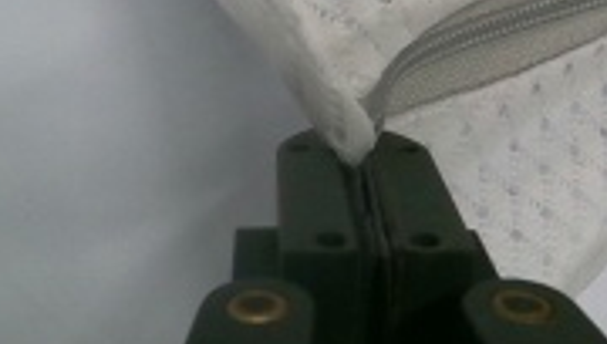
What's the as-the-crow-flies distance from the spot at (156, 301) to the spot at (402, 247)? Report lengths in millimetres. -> roughly 62 mm
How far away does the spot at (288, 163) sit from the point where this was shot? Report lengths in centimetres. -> roughly 10.1 cm
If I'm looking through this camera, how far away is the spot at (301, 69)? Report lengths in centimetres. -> roughly 10.2 cm
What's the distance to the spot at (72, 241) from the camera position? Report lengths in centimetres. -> roughly 11.9 cm
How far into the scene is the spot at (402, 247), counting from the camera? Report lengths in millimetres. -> roughly 78 mm
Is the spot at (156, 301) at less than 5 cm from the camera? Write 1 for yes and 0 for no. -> 0
